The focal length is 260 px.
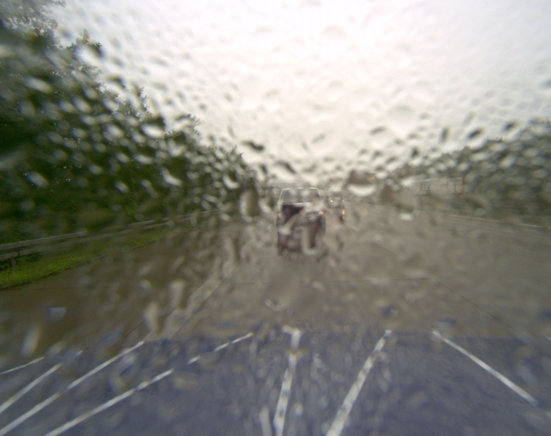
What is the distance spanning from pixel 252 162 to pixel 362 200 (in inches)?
820

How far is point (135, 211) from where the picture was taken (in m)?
15.7

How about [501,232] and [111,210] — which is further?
[111,210]

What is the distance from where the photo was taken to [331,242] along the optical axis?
9119 mm

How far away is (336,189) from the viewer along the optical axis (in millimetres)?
33533

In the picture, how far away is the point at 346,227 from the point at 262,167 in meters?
68.8

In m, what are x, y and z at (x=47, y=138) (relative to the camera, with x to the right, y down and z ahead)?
(-8.57, -3.04, 10.70)

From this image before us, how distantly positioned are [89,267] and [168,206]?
15314 mm

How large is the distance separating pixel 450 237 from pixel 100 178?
52.3ft

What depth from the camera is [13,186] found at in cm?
979

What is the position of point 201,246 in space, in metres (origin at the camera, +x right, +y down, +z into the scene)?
(-2.52, 0.95, 9.59)

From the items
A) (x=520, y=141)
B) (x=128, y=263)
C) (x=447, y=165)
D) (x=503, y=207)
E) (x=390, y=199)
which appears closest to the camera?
(x=128, y=263)

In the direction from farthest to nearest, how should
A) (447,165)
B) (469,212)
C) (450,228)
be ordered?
(447,165), (469,212), (450,228)

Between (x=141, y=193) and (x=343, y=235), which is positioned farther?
(x=141, y=193)

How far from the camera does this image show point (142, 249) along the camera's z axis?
9.34 m

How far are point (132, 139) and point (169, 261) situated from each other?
42.2ft

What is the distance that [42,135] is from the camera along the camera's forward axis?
1027 cm

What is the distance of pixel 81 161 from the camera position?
11879 mm

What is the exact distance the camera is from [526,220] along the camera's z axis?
11.5 m

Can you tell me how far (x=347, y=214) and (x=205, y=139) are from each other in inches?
519

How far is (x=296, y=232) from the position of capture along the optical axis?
943 cm

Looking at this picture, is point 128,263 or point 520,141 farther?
point 520,141

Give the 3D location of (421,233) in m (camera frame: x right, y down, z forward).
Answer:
(5.89, 0.63, 10.08)
